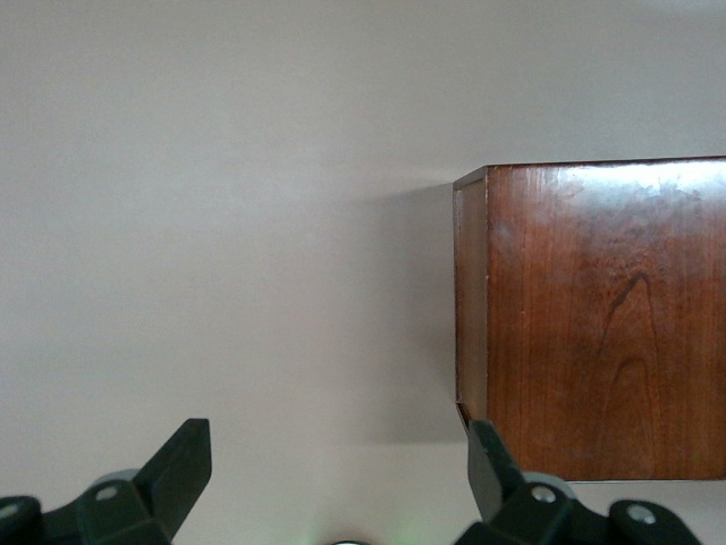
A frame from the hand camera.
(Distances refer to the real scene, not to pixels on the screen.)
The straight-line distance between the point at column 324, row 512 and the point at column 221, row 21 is 777 mm.
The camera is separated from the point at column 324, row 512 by 722 mm.
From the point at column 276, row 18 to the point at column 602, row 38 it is 466 mm.
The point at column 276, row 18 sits 628 mm from the camera.
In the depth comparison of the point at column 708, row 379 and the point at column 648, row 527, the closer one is the point at column 648, row 527.
